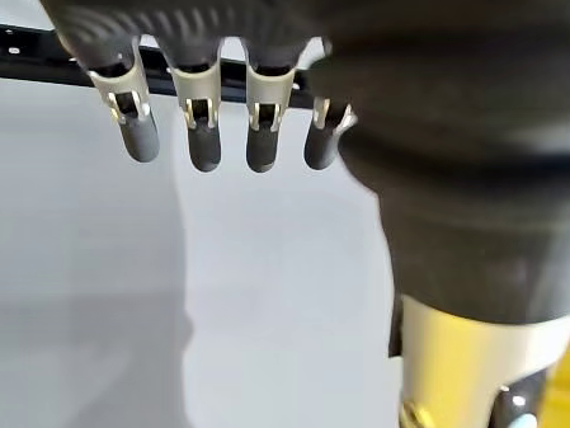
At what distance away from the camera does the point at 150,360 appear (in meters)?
0.615

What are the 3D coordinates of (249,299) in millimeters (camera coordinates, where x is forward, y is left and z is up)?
(735, 71, -167)

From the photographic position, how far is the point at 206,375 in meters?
0.656

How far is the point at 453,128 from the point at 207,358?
2.130 ft

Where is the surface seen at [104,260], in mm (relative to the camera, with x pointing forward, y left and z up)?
(617, 305, -78)

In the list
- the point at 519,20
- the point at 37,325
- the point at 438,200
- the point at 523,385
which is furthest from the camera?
the point at 37,325

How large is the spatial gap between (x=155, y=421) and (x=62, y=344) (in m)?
0.199

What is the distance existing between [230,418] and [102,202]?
45.0 centimetres

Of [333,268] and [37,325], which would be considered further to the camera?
[333,268]

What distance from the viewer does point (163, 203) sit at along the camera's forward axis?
0.693 m

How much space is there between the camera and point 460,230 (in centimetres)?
13.0

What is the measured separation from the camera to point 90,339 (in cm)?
57.6

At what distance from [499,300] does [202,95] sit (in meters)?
0.151

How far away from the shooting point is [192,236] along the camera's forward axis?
70.7cm

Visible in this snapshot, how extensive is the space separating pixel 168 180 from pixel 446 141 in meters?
0.650

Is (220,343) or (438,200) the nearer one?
(438,200)

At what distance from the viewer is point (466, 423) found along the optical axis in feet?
0.580

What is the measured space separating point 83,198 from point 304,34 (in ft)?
2.008

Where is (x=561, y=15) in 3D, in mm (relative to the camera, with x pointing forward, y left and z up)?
(92, -58, 42)

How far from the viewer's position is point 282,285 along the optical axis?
77.9 centimetres

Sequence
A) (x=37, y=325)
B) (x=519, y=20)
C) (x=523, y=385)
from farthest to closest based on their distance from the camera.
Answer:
(x=37, y=325) → (x=523, y=385) → (x=519, y=20)

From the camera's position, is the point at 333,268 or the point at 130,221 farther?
the point at 333,268

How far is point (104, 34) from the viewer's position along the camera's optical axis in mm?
133
